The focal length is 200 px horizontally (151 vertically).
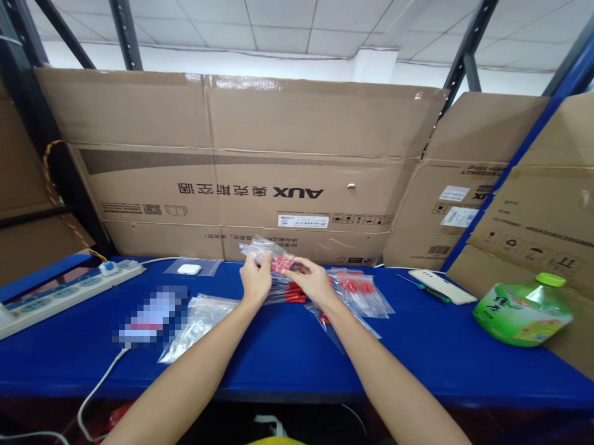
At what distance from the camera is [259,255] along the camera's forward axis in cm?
46.9

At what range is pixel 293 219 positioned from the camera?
1.880 ft

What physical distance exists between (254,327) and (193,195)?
17.54 inches

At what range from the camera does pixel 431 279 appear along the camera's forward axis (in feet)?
2.127

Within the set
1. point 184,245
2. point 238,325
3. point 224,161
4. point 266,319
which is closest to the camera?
point 238,325

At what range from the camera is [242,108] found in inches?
16.83

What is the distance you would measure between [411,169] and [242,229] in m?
0.510

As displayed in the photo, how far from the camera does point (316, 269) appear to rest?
16.95 inches

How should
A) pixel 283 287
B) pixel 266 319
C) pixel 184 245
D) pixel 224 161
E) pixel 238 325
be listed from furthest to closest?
pixel 184 245 → pixel 283 287 → pixel 224 161 → pixel 266 319 → pixel 238 325

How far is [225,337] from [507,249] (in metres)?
0.703

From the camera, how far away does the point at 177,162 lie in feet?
1.572

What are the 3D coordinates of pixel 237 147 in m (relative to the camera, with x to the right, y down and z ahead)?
(-0.143, -0.237, 0.467)

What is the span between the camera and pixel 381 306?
49.3cm

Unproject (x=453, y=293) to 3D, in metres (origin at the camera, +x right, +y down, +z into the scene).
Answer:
(0.433, 0.260, 0.577)

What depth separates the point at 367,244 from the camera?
0.645 metres

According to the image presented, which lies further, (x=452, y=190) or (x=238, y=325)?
(x=452, y=190)

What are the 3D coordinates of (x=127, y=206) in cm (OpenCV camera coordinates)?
(-49.2, -6.2, 54.1)

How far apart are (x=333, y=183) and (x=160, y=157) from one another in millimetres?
444

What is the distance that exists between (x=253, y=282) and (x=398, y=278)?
18.87 inches

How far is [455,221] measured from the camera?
25.14 inches

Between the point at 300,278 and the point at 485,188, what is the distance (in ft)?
2.006

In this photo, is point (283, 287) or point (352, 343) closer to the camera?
point (352, 343)

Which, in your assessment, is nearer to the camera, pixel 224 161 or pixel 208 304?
pixel 208 304
